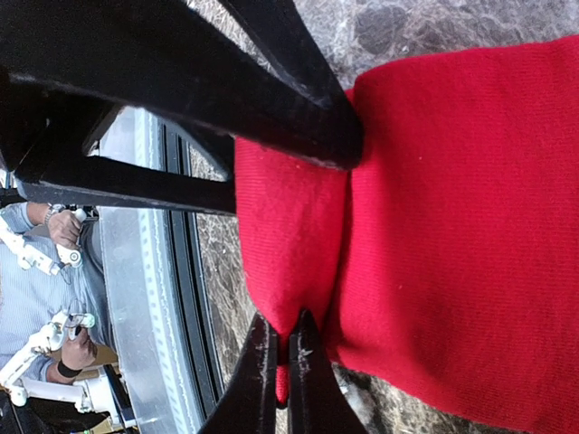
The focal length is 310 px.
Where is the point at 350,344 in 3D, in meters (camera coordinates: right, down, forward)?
(0.019, 0.035, 0.078)

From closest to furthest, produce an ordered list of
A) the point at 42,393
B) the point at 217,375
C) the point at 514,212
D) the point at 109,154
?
1. the point at 514,212
2. the point at 217,375
3. the point at 109,154
4. the point at 42,393

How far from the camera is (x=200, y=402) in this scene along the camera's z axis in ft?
0.62

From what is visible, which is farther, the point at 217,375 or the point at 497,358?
the point at 217,375

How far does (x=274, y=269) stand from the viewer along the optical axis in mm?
75

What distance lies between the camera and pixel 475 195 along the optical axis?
5.4 centimetres

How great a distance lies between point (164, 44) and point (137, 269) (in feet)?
0.96

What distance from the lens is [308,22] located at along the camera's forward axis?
0.09m

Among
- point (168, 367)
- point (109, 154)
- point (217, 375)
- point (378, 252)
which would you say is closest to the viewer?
point (378, 252)

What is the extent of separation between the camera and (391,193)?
68mm

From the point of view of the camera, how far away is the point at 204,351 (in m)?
0.17

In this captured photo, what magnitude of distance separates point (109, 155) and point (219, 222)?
38.2 cm

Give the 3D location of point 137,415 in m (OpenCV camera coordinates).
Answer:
(-0.272, 0.375, 0.463)

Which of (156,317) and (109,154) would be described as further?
(109,154)

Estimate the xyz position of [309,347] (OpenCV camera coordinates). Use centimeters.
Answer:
(0.6, 2.7, 6.1)

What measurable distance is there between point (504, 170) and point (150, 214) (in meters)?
0.23

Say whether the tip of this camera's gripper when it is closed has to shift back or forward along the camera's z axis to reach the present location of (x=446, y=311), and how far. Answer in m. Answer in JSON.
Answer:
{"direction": "back", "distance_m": 0.023}

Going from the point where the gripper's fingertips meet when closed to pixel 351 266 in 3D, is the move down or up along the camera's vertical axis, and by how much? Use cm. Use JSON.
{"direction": "up", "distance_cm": 1.7}

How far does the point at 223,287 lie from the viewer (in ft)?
0.48

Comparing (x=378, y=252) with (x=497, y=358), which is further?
(x=378, y=252)

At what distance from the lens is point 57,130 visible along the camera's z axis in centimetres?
6.7

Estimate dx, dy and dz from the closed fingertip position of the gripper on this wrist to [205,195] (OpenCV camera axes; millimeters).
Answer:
(-23, -36, 10)

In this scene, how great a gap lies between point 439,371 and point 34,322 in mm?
1029

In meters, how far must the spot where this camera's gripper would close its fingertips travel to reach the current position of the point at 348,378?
0.03

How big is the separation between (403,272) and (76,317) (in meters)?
0.94

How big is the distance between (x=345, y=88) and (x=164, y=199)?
6.0 centimetres

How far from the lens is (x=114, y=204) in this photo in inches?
3.14
